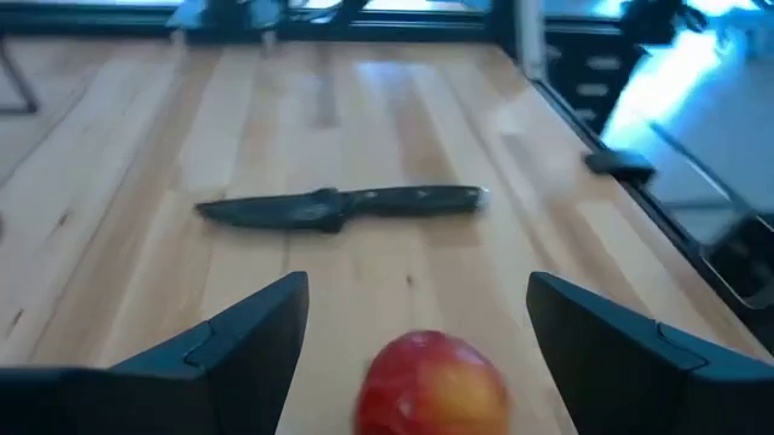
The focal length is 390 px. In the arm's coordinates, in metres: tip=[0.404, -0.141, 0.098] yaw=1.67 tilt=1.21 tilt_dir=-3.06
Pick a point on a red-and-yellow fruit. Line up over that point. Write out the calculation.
Red-and-yellow fruit: pixel (435, 386)
Where the gripper would land: (412, 375)
Error right in the picture ≈ 0.008 m
Error up in the picture ≈ -0.003 m
Picture right, in the arm's axes = (cos(yaw), sin(yaw)) = (cos(1.67), sin(1.67)) = (-0.099, 0.995)
Picture up, in the arm's axes = (-sin(yaw), cos(yaw)) = (-0.995, -0.099)
Move = error right × picture right + error up × picture up = 0.008 × (-0.099, 0.995) + (-0.003) × (-0.995, -0.099) = (0.002, 0.008) m
Target = tip + move = (0.404, -0.141) + (0.002, 0.008) = (0.406, -0.133) m
Distance to move = √(0.002² + 0.008²) = 0.008 m
Lined up before the move (within 0.02 m)? 0.008 < 0.02, so yes
